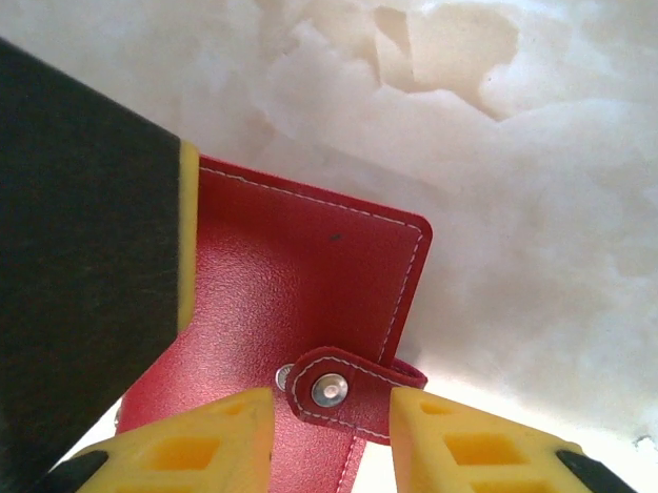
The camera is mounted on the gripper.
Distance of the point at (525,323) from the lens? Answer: About 0.120 m
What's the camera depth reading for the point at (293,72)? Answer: About 0.122 m
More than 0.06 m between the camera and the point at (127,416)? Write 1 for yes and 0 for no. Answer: 1
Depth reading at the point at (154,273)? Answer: About 0.067 m
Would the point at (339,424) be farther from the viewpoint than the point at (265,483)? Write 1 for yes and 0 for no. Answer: 1
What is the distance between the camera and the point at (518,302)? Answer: About 0.120 m
